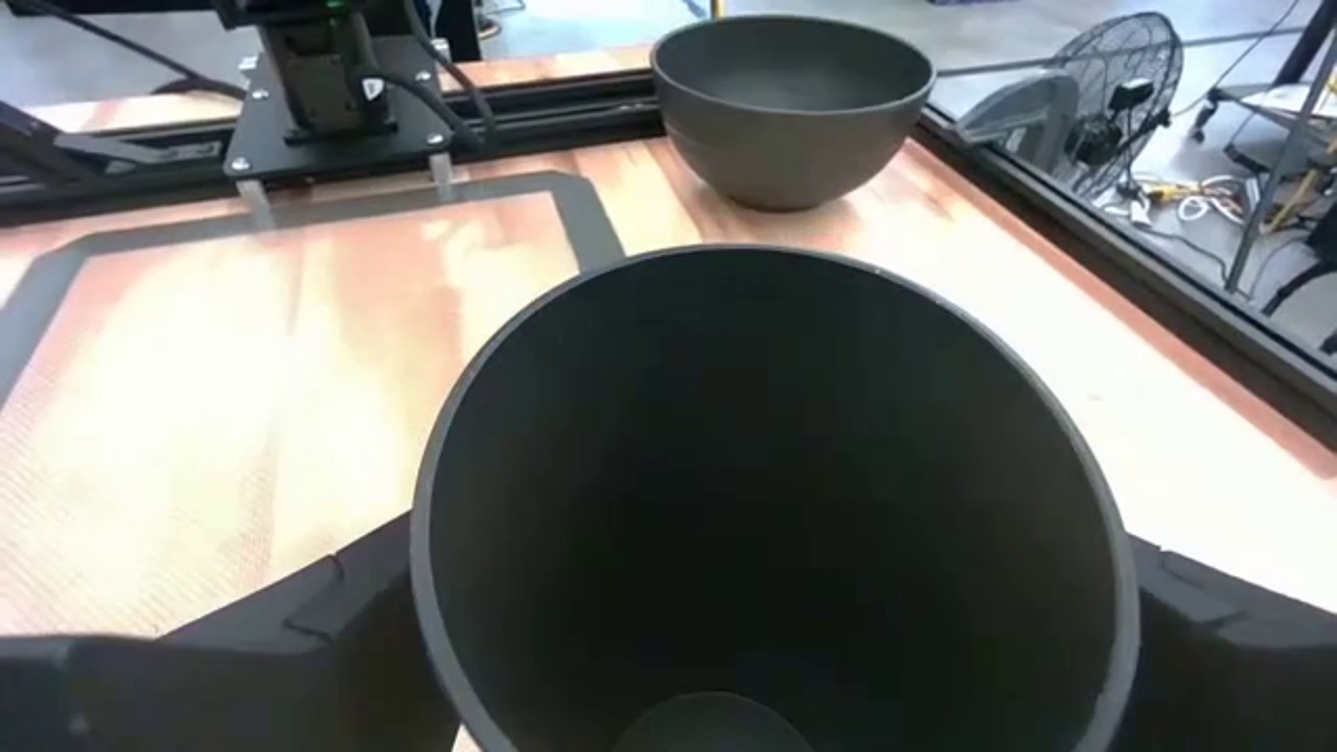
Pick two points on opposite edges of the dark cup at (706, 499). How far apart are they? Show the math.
Real size ~ 7.4 cm
Edge pixels: (414, 499), (1112, 499)
Size in pixels = 1112 - 414 = 698 px
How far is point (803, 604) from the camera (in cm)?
14.1
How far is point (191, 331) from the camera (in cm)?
30.8
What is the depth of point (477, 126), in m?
0.427
